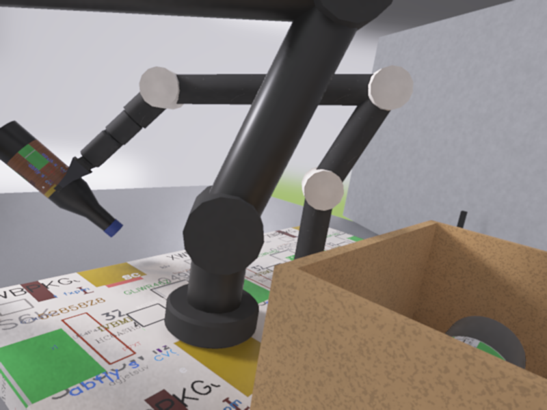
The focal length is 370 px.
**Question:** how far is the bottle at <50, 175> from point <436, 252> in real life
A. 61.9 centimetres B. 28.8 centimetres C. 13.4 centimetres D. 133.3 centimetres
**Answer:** A.

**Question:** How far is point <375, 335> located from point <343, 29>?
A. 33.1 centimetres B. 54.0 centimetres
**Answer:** A.

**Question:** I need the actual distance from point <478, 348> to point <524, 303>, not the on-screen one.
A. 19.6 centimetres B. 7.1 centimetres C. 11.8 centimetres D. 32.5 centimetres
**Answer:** A.

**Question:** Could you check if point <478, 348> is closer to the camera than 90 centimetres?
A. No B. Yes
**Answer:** B.

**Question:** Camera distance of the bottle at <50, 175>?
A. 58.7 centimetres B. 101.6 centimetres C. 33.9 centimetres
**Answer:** A.

